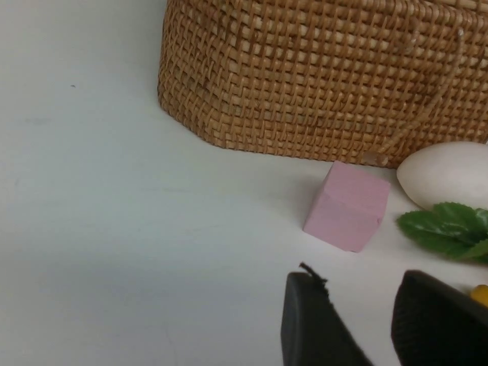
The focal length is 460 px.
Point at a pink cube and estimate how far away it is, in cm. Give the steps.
Pixel: (347, 206)
Endpoints: (332, 244), (366, 172)
Size in pixels = sqrt((366 - 332)**2 + (244 - 172)**2) = 80 px
Physical size ~ 4.6 cm
Distance from the camera = focal length * physical size / size in pixels = 460 * 4.6 / 80 = 26.4 cm
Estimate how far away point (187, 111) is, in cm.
31.8
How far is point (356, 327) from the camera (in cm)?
22.7
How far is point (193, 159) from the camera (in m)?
0.299
